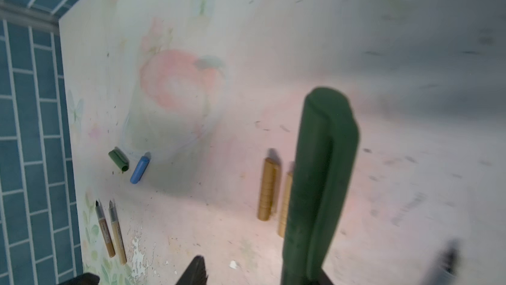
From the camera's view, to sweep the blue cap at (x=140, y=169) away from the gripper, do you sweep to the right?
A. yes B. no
B

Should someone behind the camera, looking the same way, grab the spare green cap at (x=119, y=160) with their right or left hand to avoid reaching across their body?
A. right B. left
B

